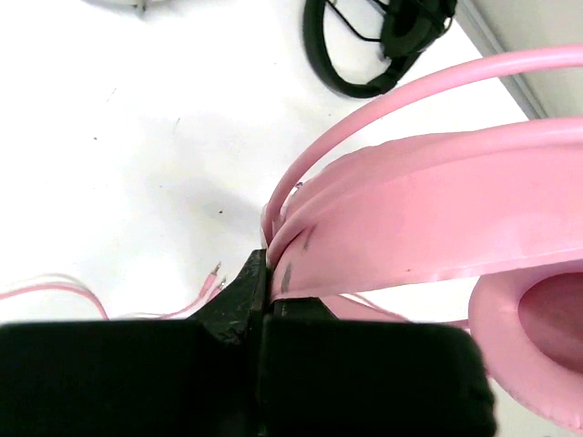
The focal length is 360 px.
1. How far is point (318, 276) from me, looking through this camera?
3.7 inches
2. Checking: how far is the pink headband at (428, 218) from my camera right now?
3.5 inches
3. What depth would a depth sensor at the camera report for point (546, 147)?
3.3 inches
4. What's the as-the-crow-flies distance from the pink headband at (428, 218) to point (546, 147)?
1.2 inches
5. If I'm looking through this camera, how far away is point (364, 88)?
17.0 inches
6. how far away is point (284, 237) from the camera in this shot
4.3 inches
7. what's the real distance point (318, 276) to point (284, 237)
0.8 inches
